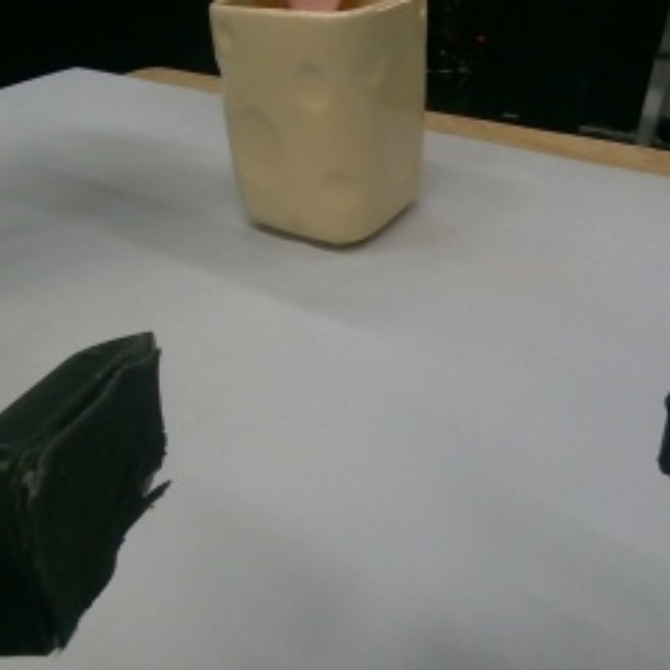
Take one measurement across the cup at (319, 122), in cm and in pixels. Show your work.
True size ~ 9.8 cm
Edge pixels: (227, 122), (422, 122)
Size in the image = 422 - 227 = 195 px
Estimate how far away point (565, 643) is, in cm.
15.2
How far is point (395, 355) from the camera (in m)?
0.243
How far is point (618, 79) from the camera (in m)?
1.631
